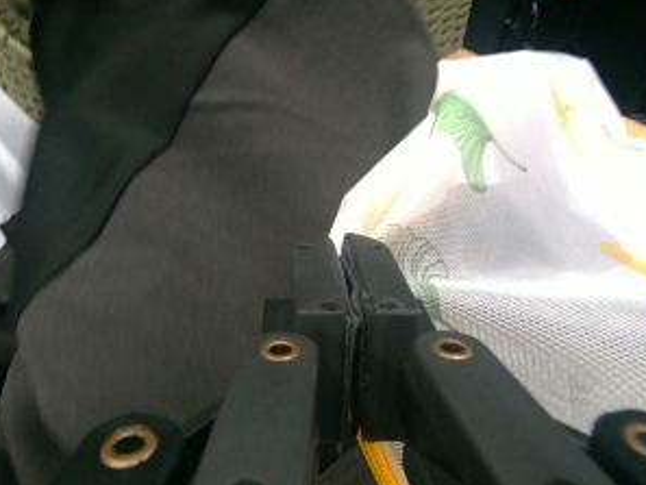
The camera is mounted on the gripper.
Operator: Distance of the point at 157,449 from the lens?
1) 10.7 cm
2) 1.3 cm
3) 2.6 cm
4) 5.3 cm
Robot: 4) 5.3 cm
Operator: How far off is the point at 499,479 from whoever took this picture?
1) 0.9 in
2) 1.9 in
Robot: 2) 1.9 in
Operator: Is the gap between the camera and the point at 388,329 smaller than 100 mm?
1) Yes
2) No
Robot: 1) Yes
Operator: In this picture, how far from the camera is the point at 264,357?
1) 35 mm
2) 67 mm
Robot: 2) 67 mm
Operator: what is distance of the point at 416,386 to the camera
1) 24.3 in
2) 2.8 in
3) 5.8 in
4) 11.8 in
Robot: 2) 2.8 in
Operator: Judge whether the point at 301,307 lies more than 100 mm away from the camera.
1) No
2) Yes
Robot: 1) No
